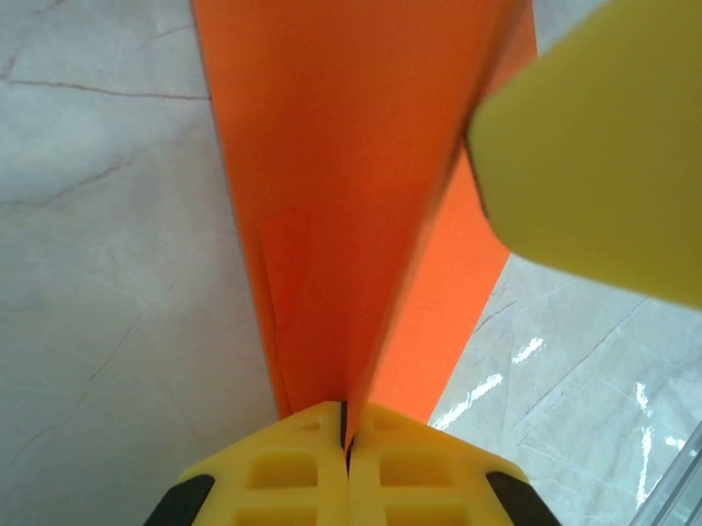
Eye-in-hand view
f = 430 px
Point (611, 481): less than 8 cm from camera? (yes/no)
no
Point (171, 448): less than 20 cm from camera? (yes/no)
yes
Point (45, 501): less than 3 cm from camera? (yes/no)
no
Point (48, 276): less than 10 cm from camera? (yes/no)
yes
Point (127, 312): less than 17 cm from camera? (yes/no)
yes
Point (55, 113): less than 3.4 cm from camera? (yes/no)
no
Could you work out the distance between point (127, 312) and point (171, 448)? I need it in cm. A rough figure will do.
3
